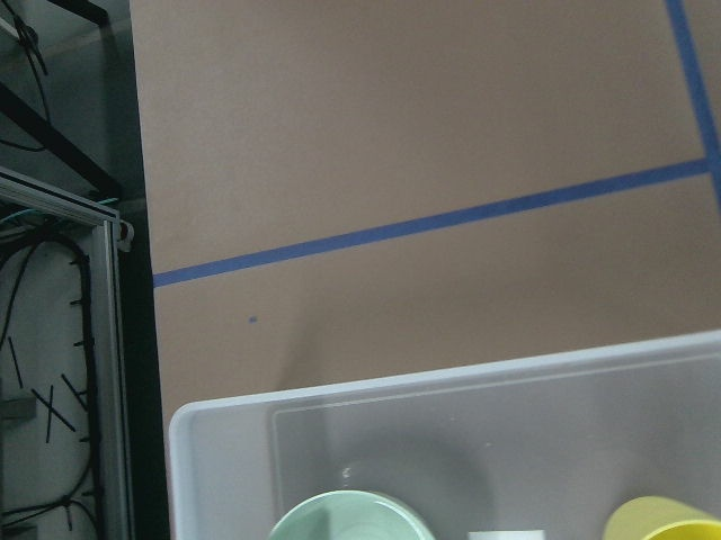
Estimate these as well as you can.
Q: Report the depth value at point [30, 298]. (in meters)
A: I'd estimate 1.249 m.
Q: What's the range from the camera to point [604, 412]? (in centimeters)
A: 31.9 cm, roughly.
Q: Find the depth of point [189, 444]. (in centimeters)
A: Roughly 27.9 cm from the viewpoint.
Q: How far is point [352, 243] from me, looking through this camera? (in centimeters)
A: Roughly 37.2 cm from the viewpoint.
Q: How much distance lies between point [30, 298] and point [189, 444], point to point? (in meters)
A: I get 1.195 m.
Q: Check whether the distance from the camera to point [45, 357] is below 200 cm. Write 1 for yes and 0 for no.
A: 1
